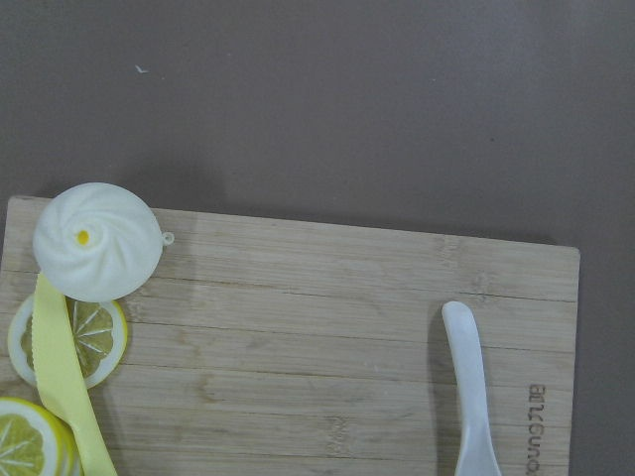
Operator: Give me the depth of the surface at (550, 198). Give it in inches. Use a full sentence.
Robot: From the lens, the surface at (550, 198) is about 11.7 inches away.
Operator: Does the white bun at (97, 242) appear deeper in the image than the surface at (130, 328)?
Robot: No
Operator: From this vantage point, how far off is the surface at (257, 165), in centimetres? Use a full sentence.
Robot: From where the picture was taken, the surface at (257, 165) is about 27.6 centimetres away.
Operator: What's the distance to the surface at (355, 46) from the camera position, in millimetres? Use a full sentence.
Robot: In this image, the depth of the surface at (355, 46) is roughly 287 millimetres.
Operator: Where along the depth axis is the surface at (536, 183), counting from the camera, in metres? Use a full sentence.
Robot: The surface at (536, 183) is at a depth of 0.297 metres.
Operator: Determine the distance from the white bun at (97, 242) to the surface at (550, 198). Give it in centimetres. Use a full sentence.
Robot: The distance of the white bun at (97, 242) from the surface at (550, 198) is about 26.6 centimetres.
